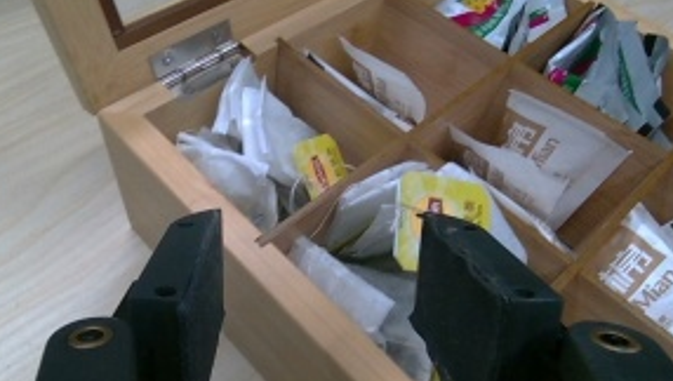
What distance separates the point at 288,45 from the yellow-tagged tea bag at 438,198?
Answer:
10.3 cm
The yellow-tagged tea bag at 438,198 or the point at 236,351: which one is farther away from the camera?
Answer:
the point at 236,351
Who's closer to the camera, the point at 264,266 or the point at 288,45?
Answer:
the point at 264,266
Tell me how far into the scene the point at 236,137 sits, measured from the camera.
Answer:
18.6 cm
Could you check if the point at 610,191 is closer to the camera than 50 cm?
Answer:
yep
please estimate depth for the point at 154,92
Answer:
18.9 cm
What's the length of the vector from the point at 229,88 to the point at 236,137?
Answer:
2.3 cm
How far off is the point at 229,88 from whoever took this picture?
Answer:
19.7 cm
